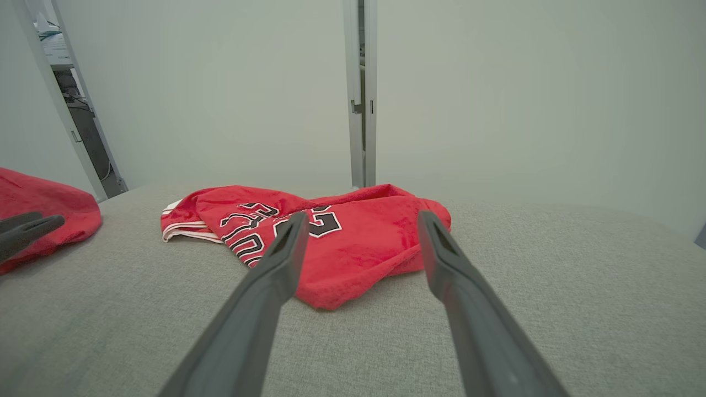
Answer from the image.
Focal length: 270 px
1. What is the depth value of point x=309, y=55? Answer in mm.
around 740 mm
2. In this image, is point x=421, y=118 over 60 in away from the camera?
no
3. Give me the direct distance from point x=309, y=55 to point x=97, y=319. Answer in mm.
around 714 mm
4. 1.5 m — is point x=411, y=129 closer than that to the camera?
yes
